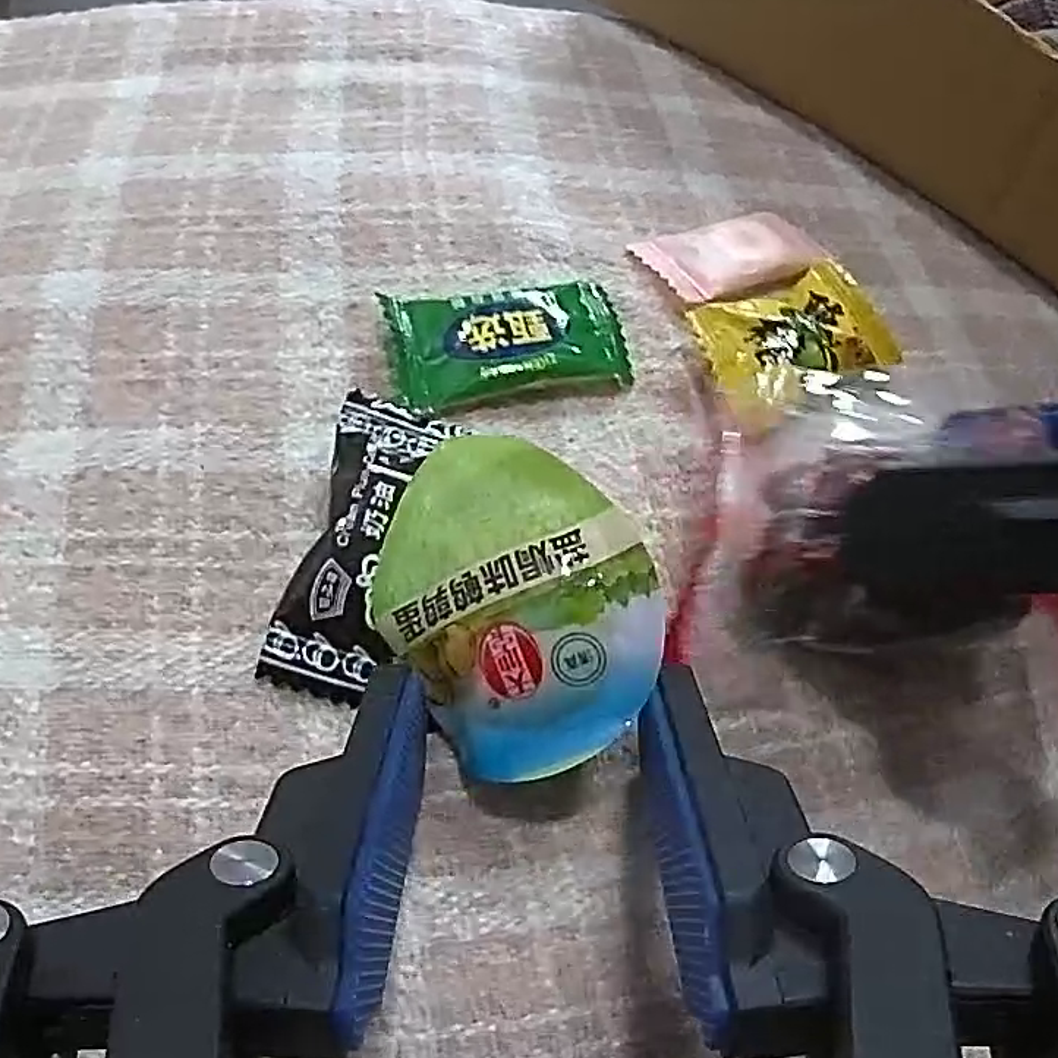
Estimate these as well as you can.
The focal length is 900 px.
Looking from the camera, where would a wedge on the yellow packet located at x=814, y=323 stop it from drifting sideways into the green egg-shaped snack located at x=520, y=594, right or left? left
Subtracting the camera distance of the green egg-shaped snack from that of the yellow packet located at x=814, y=323, is the result positive or negative? positive
Supposing the image were spun a quarter turn twice, would the yellow packet located at x=814, y=323 lie to the left or right of the green egg-shaped snack? left
When handing tools across in bottom-to-top image order, which of the green egg-shaped snack or the yellow packet located at x=814, y=323 passes over last? the yellow packet
